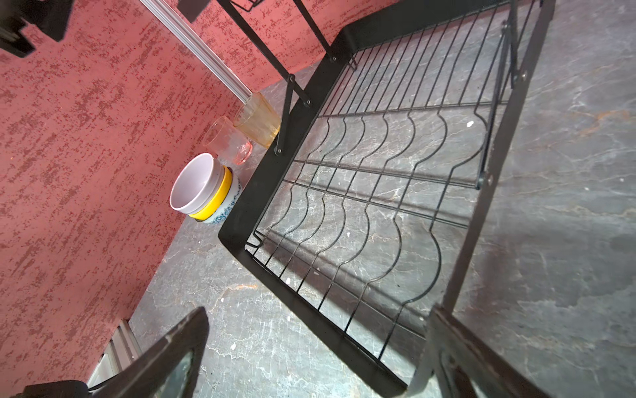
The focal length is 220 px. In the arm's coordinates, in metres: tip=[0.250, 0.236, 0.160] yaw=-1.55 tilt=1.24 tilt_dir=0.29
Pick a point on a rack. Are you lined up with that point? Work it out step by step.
Rack: at (241, 213)
Where the gripper would land if lowered straight down: (418, 351)
Gap right in the image ≈ -0.193 m
Gap up in the image ≈ 0.171 m
Image right, in the arm's axes = (cos(yaw), sin(yaw)) = (cos(-1.55), sin(-1.55)) = (0.021, -1.000)
Image up, in the arm's axes = (-sin(yaw), cos(yaw)) = (1.000, 0.021)
Move = gap right × image right + gap up × image up = -0.193 × (0.021, -1.000) + 0.171 × (1.000, 0.021) = (0.167, 0.197) m
New position = tip + move = (0.250, 0.236) + (0.167, 0.197) = (0.417, 0.433) m
Distance to move = √(0.167² + 0.197²) = 0.258 m
Lined up (within 0.02 m)? 0.258 ≥ 0.02, so no
